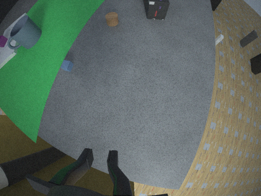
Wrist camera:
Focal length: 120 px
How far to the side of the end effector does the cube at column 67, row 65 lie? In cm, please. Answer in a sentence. For the fingers to line up with the cube at column 67, row 65, the hand should shift 9.0 cm to the left.
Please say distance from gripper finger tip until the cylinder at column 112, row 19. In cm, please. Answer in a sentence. The straight-line distance between the gripper tips and the cylinder at column 112, row 19 is 26.4 cm.
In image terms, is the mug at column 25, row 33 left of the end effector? Yes.
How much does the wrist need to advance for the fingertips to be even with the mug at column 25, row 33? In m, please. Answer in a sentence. In the gripper's forward direction, the gap from the tips to the mug at column 25, row 33 measures 0.104 m.
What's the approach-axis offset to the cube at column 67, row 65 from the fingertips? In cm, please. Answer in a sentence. Moving straight along its axis, the tool tip reaches the level of the cube at column 67, row 65 after 10.0 cm.
